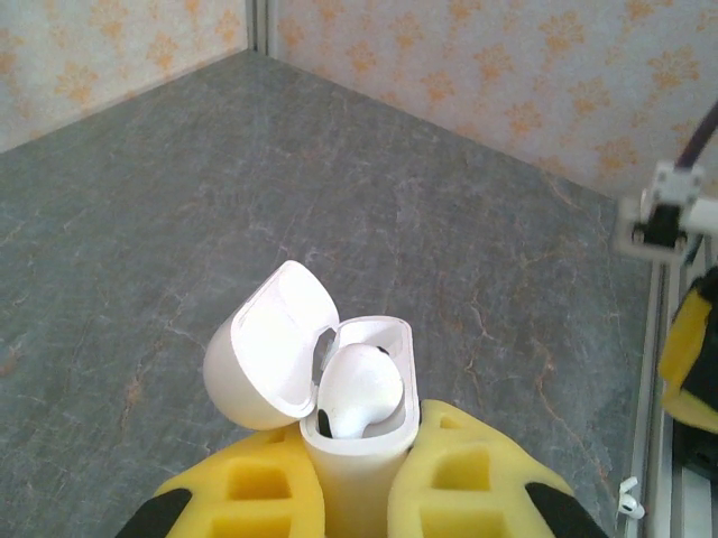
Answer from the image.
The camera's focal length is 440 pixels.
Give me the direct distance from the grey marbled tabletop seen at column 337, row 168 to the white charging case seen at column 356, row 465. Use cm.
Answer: 52.5 cm
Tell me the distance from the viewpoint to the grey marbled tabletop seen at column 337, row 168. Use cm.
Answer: 56.9 cm
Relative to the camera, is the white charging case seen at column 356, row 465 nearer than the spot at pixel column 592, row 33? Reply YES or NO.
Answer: YES
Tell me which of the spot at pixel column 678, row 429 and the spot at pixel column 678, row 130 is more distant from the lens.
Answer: the spot at pixel column 678, row 130
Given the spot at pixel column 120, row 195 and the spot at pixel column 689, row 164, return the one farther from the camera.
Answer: the spot at pixel column 120, row 195
